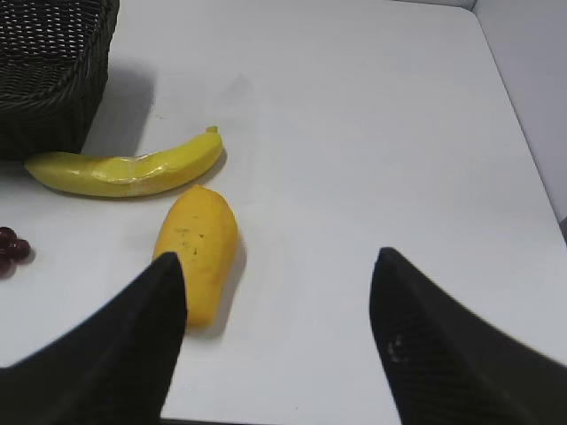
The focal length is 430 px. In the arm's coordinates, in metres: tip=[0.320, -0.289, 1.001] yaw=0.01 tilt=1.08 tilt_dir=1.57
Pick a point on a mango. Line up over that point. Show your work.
Mango: at (199, 249)
Spot straight below the gripper: below the picture
Error right in the picture: about -0.051 m
Error up in the picture: about 0.110 m
Picture right, in the arm's axes = (cos(yaw), sin(yaw)) = (cos(0.01), sin(0.01)) = (1.000, 0.010)
Picture up, in the arm's axes = (-sin(yaw), cos(yaw)) = (-0.010, 1.000)
Move = error right * picture right + error up * picture up = -0.051 * (1.000, 0.010) + 0.110 * (-0.010, 1.000) = (-0.052, 0.109) m
Goal = tip + move = (0.320, -0.289) + (-0.052, 0.109) = (0.268, -0.180) m
Length of the move = sqrt((-0.052)^2 + 0.109^2) = 0.121 m
Already lined up (within 0.02 m)? 0.121 >= 0.02, so no
